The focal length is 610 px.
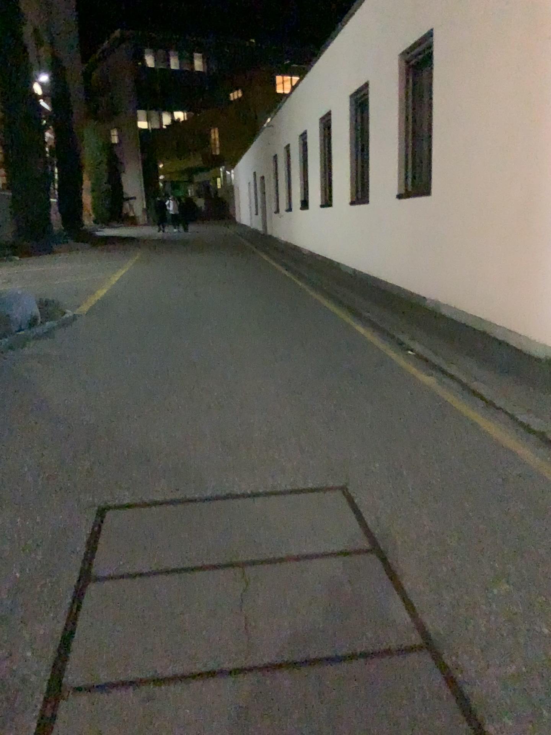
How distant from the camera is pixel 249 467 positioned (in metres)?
3.25

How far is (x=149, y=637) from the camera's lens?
6.56 feet

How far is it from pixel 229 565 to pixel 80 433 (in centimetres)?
172

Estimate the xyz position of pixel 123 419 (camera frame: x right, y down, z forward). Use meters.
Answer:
(-0.98, 0.39, 3.96)

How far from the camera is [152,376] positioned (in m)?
4.88

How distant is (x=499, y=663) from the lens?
1859 mm

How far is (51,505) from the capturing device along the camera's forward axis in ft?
9.42

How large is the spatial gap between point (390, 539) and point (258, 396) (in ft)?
6.56

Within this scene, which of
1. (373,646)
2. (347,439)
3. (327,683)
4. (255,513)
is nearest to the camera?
(327,683)

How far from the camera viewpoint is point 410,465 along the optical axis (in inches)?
128

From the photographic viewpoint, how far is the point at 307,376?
4.83 meters

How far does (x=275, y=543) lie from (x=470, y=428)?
1757 mm

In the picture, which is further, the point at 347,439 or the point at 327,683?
the point at 347,439

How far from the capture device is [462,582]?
7.38 feet

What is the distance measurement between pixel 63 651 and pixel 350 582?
1.01 metres

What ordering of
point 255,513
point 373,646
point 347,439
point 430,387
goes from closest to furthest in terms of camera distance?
1. point 373,646
2. point 255,513
3. point 347,439
4. point 430,387

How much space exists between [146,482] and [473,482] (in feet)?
5.39

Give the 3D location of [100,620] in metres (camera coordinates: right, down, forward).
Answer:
(-0.60, 0.89, 2.09)

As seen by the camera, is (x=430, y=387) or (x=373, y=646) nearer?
(x=373, y=646)

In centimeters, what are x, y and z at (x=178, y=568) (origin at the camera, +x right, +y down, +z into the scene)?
(-37, 81, 237)

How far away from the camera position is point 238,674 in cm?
183

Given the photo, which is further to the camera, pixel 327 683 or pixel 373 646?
pixel 373 646

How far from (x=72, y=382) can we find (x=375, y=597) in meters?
3.29
